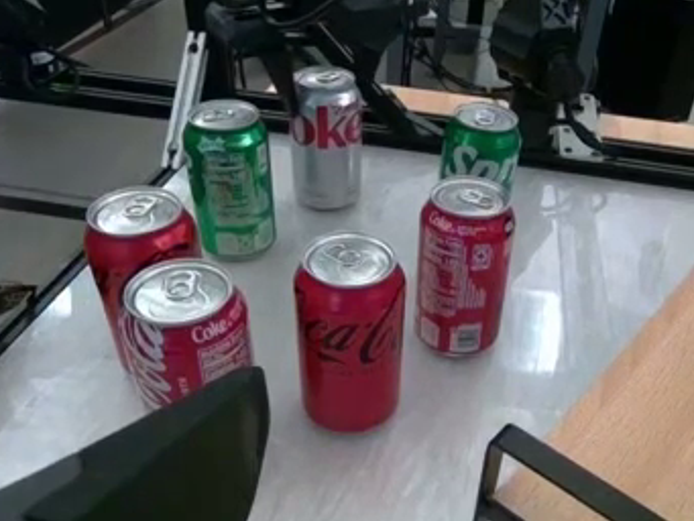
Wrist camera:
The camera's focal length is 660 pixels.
Would you say the red Coca-Cola can at (349,283) is left or right of the gripper?
Left

From where this photo was taken, how far away is the red Coca-Cola can at (349,283)?
35.9 centimeters

